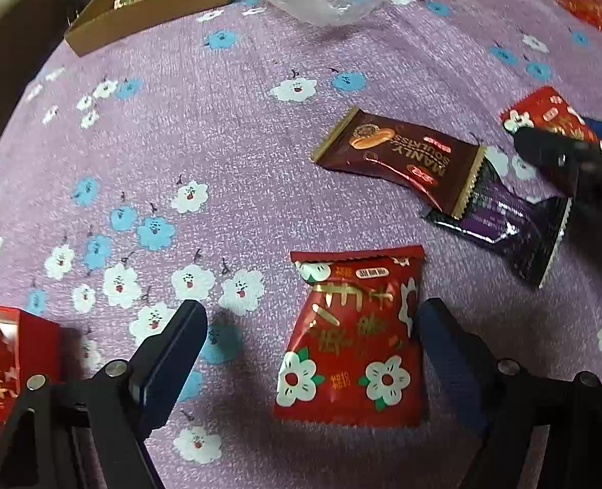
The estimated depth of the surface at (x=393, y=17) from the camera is 0.180 m.
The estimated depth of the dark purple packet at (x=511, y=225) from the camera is 0.108 m.
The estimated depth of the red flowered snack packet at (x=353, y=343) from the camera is 0.104 m.
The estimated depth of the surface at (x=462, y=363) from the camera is 0.075 m.
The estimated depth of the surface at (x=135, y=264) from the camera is 0.142 m.
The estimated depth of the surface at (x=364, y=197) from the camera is 0.139 m.
